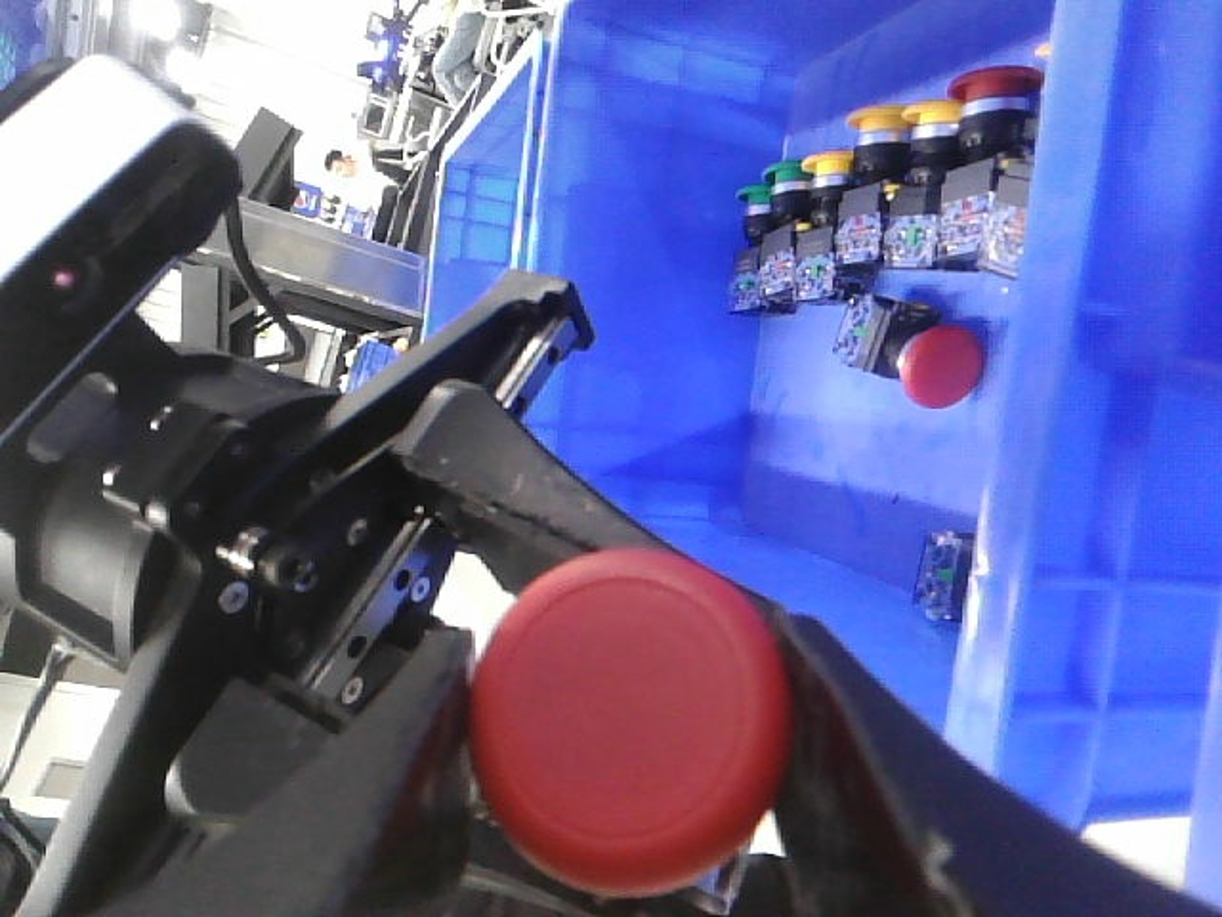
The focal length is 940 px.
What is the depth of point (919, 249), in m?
0.439
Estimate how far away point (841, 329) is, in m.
0.491
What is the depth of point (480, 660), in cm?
10.7
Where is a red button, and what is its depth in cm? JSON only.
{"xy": [634, 705], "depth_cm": 10.0}
